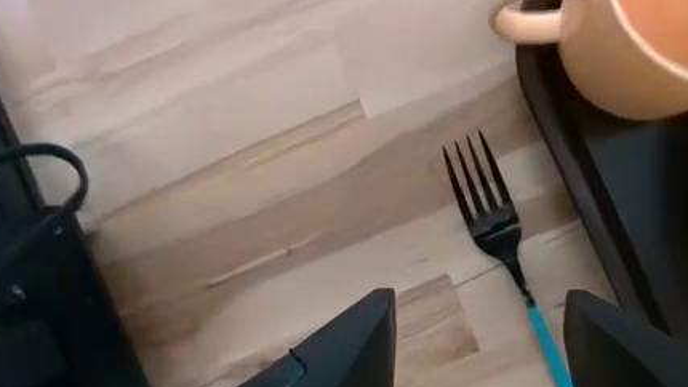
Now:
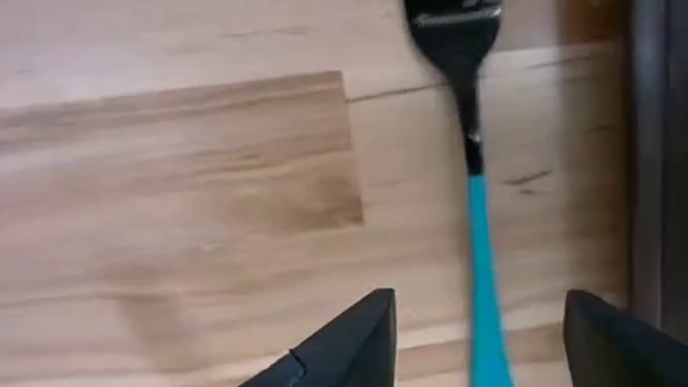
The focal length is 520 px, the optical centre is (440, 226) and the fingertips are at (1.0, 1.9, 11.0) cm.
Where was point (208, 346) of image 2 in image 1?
out of view
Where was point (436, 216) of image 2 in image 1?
[518, 336]
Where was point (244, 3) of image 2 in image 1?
[397, 255]
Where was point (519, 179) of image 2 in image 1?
[559, 304]
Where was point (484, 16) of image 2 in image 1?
[511, 228]
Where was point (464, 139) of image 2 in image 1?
[521, 290]
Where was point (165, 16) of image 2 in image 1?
[364, 271]
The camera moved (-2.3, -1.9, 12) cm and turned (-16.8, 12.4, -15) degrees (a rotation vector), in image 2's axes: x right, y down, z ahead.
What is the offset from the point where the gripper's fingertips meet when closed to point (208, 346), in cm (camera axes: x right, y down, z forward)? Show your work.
Same point in image 1: out of view, so can't triangulate
Depth by eye ≈ 15.4 cm
Right of the camera = (x - centre x) · depth / focal length = (208 - 440) · 15.4 / 520 = -6.9 cm
Down from the camera = (y - centre y) · depth / focal length = (346 - 226) · 15.4 / 520 = 3.6 cm
Offset = (right, down, depth) - fingertips = (-6.9, 3.6, 15.4) - (1.0, 1.9, 11.0) = (-7.9, 1.7, 4.4) cm
Would the fingertips close on that exact spot? no
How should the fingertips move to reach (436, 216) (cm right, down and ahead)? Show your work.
Same point in image 1: (518, 336)
Lens distortion: small
Corrected for the turn = (518, 336) rotated by (16.8, -12.4, 15) degrees = (394, 184)
Disparity in x = 394 - 436 = -42 px
Pixels from centre = 394 - 440 = -46 px
Depth = (focal length · move right - pixels from centre · move ahead) / disparity = (520 · (-2.3) - (-46) · 12) / (-42) = (-1196 - (-552)) / (-42) = -644 / (-42) = 15.3 cm
Right of the camera = (x - centre x) · depth / focal length = (436 - 440) · 15.3 / 520 = -0.1 cm
Down from the camera = (y - centre y) · depth / focal length = (216 - 226) · 15.3 / 520 = -0.3 cm
Offset = (right, down, depth) - fingertips = (-0.1, -0.3, 15.3) - (1.0, 1.9, 11.0) = (-1.1, -2.2, 4.3) cm
Would the fingertips close on that exact spot? no
